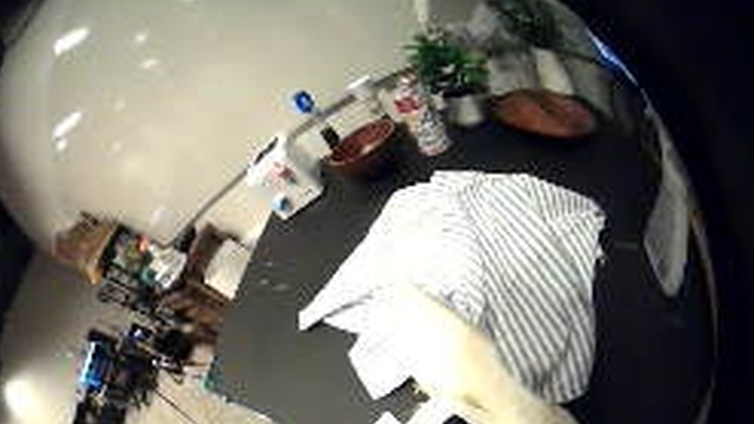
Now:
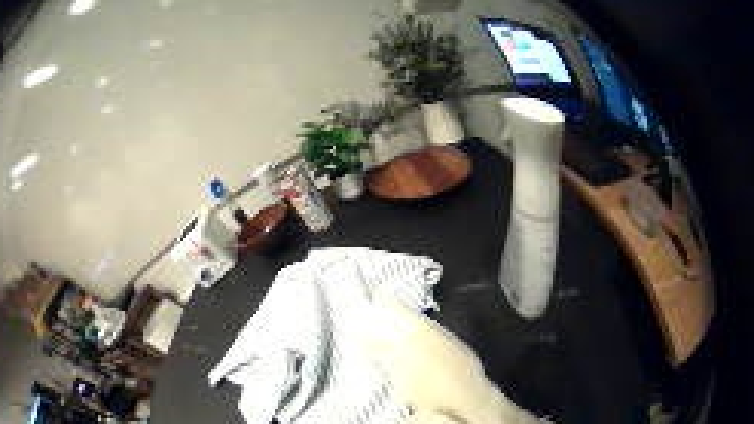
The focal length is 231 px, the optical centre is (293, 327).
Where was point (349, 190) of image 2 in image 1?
[470, 115]
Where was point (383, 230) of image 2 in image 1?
[518, 162]
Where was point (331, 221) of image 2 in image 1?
[449, 145]
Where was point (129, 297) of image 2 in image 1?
[189, 238]
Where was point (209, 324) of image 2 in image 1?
[291, 260]
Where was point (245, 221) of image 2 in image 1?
[338, 141]
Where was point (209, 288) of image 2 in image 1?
[287, 219]
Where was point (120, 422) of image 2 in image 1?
[175, 366]
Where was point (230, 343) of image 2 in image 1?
[327, 279]
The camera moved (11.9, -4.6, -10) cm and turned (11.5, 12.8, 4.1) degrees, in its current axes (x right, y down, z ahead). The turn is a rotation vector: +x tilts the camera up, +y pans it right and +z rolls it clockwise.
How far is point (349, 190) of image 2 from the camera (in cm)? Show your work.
In image 1: (470, 115)
Lens distortion: too large to triangulate
Depth by eye ≈ 55.6 cm
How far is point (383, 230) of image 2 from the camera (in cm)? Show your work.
In image 1: (518, 162)
Lens distortion: too large to triangulate
Depth by eye ≈ 47.8 cm
